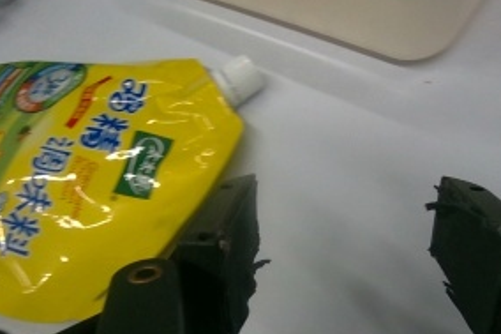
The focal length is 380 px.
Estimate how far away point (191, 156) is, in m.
0.177
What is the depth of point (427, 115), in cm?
18.5
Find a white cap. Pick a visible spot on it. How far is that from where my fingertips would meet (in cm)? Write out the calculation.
Where the fingertips would meet: pixel (338, 218), depth ≈ 11.2 cm
White cap: pixel (239, 78), depth ≈ 19.4 cm
Forward = object depth − fingertip depth = 19.4 − 11.2 = 8.2 cm
Right of the fingertips ≈ -4.4 cm
Down from the fingertips ≈ -6.5 cm
Total distance = √(forward² + right² + down²) = √(8.2² + (-4.4)² + (-6.5)²) = 11.4 cm
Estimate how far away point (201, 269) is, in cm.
7.3
